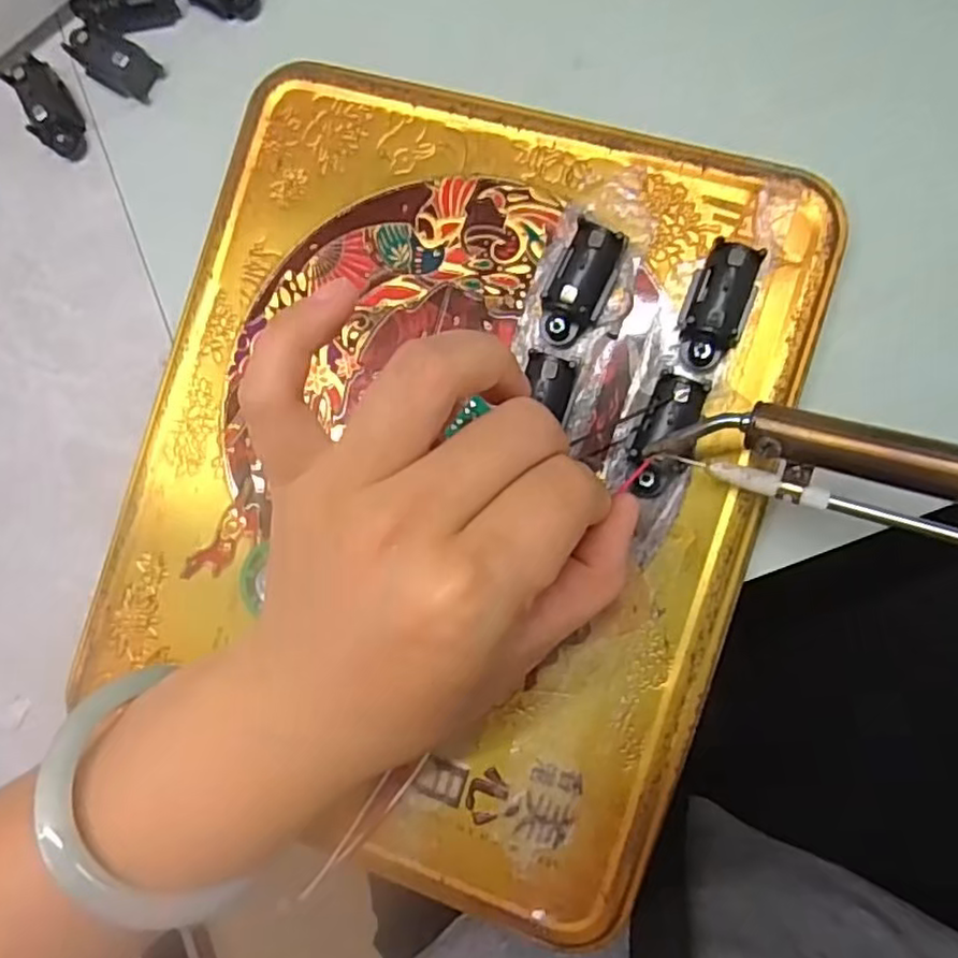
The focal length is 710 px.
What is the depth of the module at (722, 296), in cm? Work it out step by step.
Edge pixels: (738, 242), (695, 370)
True size ≈ 3.8 cm
Size in the image = √((738 - 695)² + (370 - 242)²) = 135 px
Distance from the camera = focal length · true size / size in the image = 710 · 3.8 / 135 = 20.0 cm
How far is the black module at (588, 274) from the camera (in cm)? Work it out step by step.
Edge pixels: (609, 228), (552, 346)
True size ≈ 3.8 cm
Size in the image = √((609 - 552)² + (346 - 228)²) = 131 px
Distance from the camera = focal length · true size / size in the image = 710 · 3.8 / 131 = 20.6 cm
